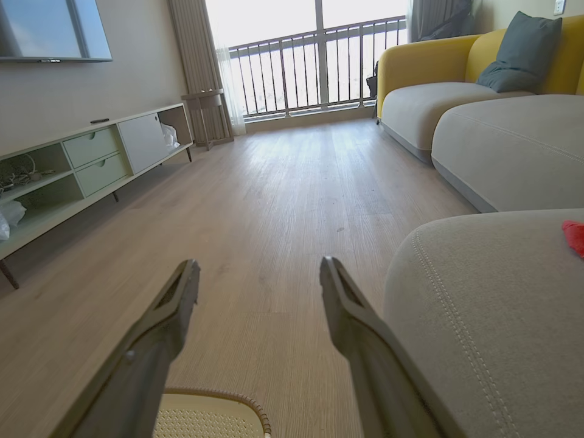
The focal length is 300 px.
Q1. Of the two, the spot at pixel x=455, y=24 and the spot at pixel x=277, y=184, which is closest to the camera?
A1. The spot at pixel x=277, y=184 is nearer.

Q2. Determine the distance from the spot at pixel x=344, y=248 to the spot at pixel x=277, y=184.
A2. Somewhere around 0.80m.

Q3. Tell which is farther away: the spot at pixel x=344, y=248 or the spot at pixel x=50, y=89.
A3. Looks like the spot at pixel x=50, y=89.

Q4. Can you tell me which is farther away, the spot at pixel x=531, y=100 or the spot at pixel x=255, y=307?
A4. The spot at pixel x=531, y=100 is further away.

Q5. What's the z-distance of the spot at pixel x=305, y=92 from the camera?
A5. About 3.45m from the camera.

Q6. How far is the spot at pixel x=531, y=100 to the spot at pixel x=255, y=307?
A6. Roughly 1.25m.

